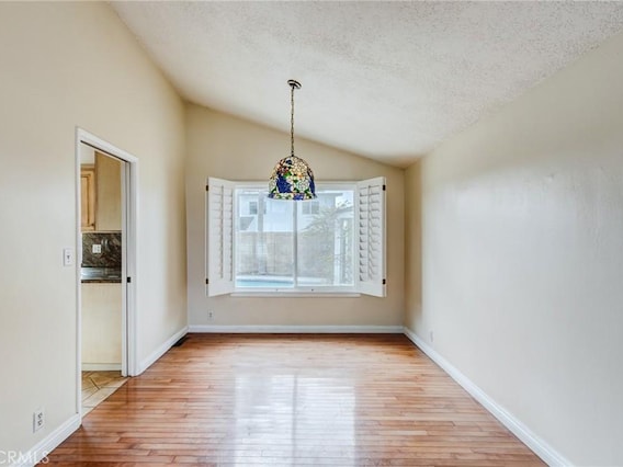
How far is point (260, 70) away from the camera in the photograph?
132 inches

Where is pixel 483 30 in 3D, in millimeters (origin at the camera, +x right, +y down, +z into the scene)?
(946, -1123, 2030)

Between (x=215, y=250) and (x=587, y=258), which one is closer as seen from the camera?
(x=587, y=258)

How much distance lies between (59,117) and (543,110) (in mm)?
3123

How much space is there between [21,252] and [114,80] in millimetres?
1771

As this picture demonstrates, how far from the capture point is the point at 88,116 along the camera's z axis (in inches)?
106

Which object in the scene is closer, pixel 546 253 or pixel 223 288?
pixel 546 253

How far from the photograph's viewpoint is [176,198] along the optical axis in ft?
15.4

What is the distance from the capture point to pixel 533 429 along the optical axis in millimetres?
2372

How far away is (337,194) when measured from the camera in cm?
512

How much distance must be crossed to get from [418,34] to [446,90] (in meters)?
0.69

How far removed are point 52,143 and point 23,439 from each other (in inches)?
69.7

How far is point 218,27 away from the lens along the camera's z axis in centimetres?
283

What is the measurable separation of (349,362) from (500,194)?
2.28 m

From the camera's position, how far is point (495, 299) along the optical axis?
2.83 m

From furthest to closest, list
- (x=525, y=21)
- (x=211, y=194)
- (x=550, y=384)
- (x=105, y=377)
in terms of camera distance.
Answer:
1. (x=211, y=194)
2. (x=105, y=377)
3. (x=550, y=384)
4. (x=525, y=21)

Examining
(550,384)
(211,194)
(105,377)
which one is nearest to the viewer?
(550,384)

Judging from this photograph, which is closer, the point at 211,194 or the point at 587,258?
the point at 587,258

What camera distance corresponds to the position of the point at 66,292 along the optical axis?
2.43m

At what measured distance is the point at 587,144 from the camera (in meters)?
1.97

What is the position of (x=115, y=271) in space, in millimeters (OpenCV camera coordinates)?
(-2151, 415, 3938)

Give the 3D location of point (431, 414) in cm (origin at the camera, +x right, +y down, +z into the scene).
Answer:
(92, 139, 281)

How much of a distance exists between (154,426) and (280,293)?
268cm
